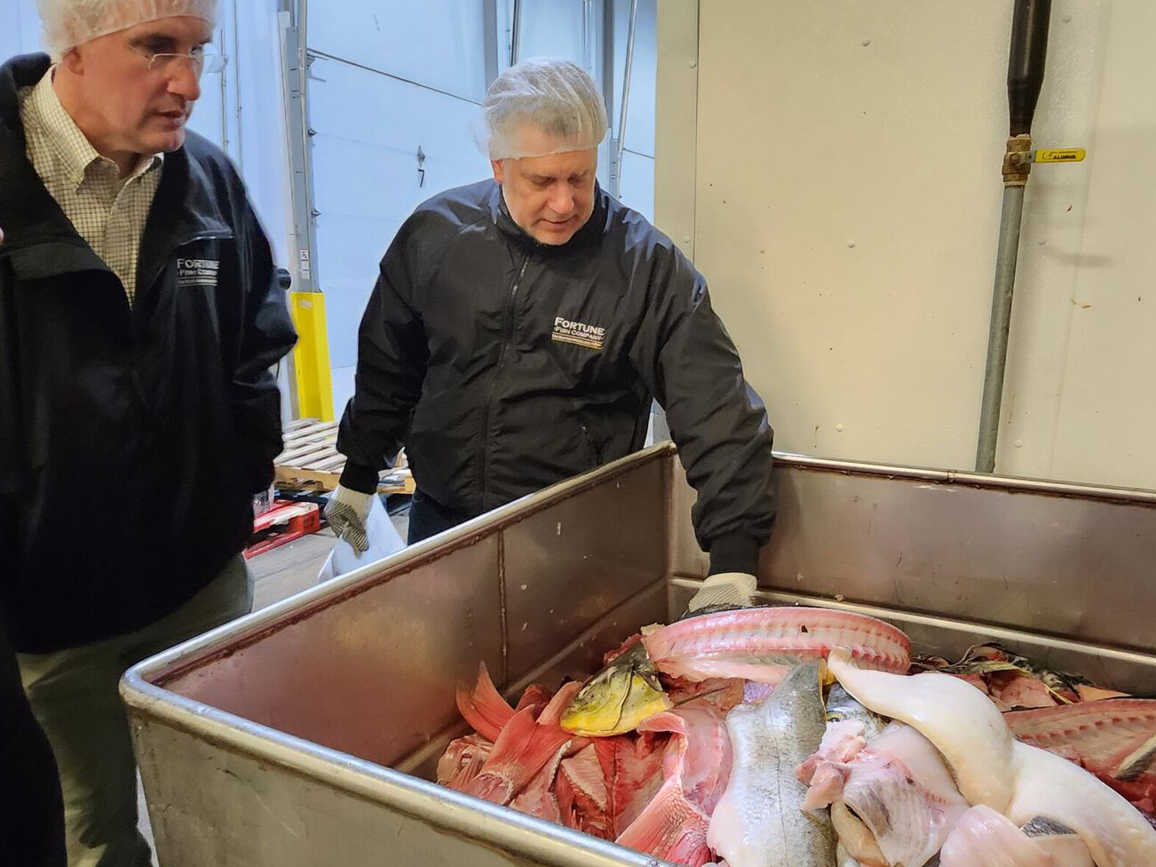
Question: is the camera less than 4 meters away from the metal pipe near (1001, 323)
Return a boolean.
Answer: true

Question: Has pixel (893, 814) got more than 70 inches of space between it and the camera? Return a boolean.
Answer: false

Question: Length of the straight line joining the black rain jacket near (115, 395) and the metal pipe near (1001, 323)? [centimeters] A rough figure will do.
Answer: around 138 centimeters

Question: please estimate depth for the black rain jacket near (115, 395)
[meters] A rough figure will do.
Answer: around 1.31 meters

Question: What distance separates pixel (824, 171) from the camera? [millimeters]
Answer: around 1991 millimeters

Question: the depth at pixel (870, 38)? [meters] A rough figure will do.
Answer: around 1.90 meters

